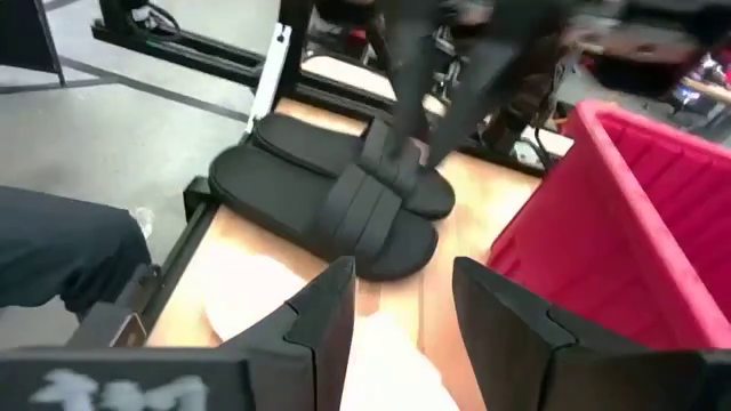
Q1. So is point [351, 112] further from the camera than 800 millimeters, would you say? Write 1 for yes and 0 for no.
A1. 0

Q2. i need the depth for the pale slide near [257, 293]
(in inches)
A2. 13.0 inches

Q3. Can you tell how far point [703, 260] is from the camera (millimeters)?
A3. 435 millimeters

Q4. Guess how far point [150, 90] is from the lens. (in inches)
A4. 66.2 inches

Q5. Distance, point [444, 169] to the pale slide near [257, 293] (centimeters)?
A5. 33.9 centimeters

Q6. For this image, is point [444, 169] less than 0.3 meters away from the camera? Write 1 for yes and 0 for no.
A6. 0

